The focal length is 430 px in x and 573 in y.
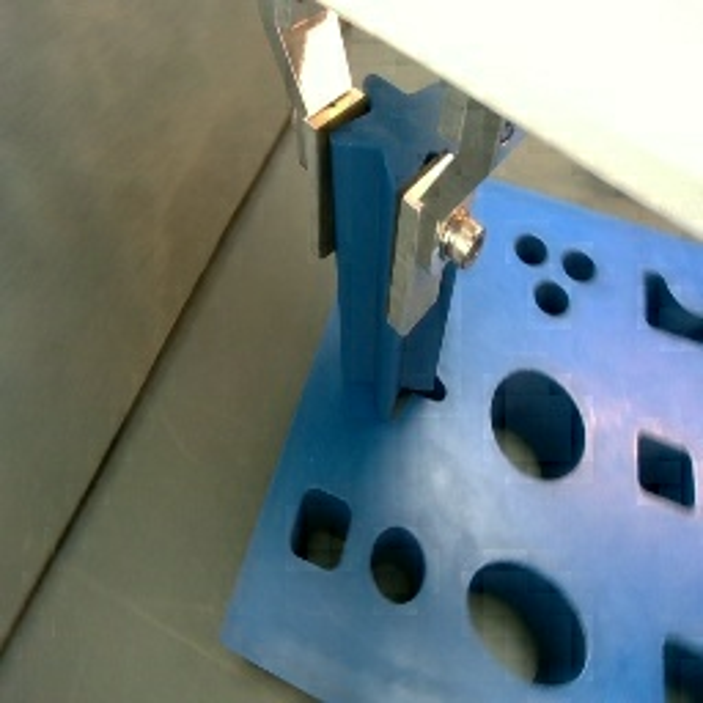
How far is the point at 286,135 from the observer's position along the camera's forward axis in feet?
1.19

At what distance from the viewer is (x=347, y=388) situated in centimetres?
20.7

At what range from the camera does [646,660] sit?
0.524ft

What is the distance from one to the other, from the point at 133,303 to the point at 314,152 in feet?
0.57

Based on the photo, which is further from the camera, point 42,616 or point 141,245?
point 141,245

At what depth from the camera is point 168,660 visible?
0.668 ft

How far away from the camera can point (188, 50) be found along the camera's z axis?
29.7cm

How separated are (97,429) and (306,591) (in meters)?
0.14

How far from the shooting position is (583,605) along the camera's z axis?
0.549ft

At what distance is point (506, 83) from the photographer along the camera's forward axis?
0.231 ft

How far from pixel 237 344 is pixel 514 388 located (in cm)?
16.7

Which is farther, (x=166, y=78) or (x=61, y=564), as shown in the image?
(x=166, y=78)

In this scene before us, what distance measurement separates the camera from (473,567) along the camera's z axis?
17.4 centimetres

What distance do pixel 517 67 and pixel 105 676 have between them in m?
0.24

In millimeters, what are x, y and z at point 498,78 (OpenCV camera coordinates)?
(26, -35, 71)

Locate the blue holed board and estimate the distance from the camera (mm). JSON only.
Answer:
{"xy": [564, 509], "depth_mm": 183}

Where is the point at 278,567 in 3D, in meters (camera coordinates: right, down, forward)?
(-0.026, 0.065, 0.174)

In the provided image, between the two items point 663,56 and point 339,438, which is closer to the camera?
point 663,56
